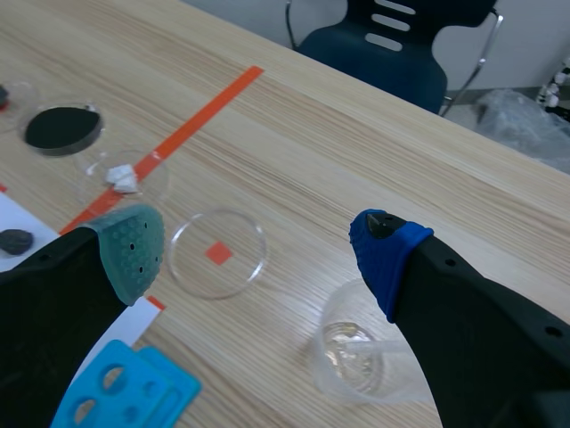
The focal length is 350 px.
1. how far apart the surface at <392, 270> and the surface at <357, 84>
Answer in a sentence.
The actual distance between the surface at <392, 270> and the surface at <357, 84> is close to 42.0 centimetres.
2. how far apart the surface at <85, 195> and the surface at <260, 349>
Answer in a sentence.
The actual distance between the surface at <85, 195> and the surface at <260, 349> is close to 23.8 centimetres.
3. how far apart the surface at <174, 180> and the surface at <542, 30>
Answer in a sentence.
The actual distance between the surface at <174, 180> and the surface at <542, 30> is close to 148.7 centimetres.
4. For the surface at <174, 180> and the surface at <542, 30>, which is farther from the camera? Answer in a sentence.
Between the surface at <174, 180> and the surface at <542, 30>, the object deeper in the scene is the surface at <542, 30>.
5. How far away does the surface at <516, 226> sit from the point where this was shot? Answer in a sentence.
The distance from the camera to the surface at <516, 226> is 37.3 centimetres.
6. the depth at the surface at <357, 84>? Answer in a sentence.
Looking through the camera, the surface at <357, 84> is about 47.4 centimetres away.
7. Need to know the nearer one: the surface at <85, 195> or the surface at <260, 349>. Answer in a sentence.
Out of the surface at <85, 195> and the surface at <260, 349>, closest to the camera is the surface at <260, 349>.
